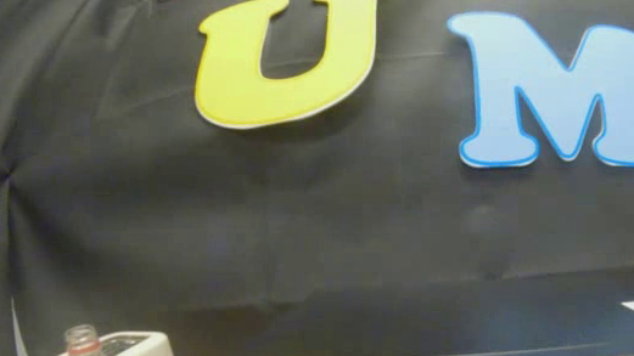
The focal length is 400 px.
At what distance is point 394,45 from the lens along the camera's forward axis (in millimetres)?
594

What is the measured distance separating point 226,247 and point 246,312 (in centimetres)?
11.7

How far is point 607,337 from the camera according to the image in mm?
165

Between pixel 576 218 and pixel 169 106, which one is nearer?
pixel 576 218

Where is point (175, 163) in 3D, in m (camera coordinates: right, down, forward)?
(-0.238, -0.042, 0.631)

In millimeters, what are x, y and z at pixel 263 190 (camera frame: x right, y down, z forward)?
(-80, 17, 585)

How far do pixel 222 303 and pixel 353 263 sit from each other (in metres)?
0.22

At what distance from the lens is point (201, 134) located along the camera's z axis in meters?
0.63

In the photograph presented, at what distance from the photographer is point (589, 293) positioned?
0.889ft

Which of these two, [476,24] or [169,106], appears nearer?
[476,24]

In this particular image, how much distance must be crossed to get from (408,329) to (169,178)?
0.51 m

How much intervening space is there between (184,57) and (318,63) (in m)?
0.27

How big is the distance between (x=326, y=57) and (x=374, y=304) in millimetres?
444

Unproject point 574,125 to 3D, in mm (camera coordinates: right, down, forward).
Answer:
(367, -115, 493)

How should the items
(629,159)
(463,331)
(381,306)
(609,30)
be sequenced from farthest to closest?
(609,30), (629,159), (381,306), (463,331)

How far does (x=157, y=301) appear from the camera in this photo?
1.974ft

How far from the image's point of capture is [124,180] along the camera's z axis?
25.75 inches

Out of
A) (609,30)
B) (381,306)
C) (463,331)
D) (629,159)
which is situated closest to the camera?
(463,331)

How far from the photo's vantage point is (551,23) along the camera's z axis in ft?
1.80

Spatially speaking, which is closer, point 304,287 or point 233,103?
point 304,287

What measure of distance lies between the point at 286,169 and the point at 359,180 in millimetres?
111

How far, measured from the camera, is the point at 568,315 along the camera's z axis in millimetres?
219

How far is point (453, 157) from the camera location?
1.732 feet
